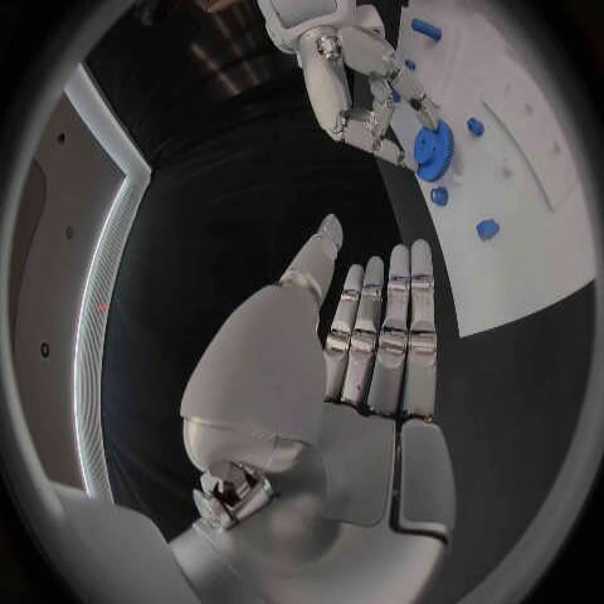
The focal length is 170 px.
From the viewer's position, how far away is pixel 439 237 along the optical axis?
0.199m

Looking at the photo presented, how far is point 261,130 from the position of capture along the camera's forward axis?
954 millimetres

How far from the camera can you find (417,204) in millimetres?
255

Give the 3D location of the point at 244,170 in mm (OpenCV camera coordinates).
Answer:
(-350, -611, 848)

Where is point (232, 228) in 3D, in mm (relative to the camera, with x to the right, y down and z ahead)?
(-351, -282, 752)

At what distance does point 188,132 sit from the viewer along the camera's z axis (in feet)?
3.110

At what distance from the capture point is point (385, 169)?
36.0 centimetres

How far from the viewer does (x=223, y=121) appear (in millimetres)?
975

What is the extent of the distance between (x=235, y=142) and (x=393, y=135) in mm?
1154

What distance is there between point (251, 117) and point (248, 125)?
8.8cm

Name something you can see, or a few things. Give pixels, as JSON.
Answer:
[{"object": "gear", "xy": [433, 150]}]

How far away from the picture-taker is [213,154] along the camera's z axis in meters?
0.977

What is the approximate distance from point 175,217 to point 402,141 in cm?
118.6

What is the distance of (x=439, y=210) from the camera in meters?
0.190

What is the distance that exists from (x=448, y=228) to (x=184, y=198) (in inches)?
51.98

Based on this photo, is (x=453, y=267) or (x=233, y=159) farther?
(x=233, y=159)
